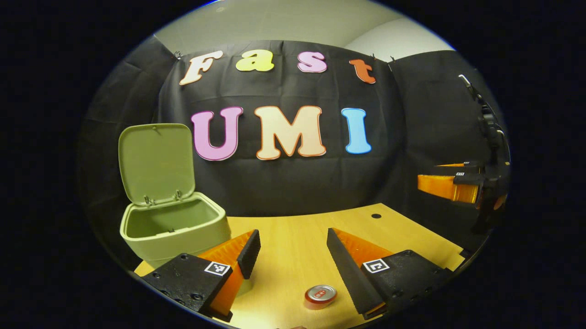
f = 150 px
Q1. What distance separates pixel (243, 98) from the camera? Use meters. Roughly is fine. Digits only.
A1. 0.63

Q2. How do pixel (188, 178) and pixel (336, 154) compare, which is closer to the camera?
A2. pixel (188, 178)

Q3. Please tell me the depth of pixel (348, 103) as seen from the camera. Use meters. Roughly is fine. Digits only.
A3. 0.69

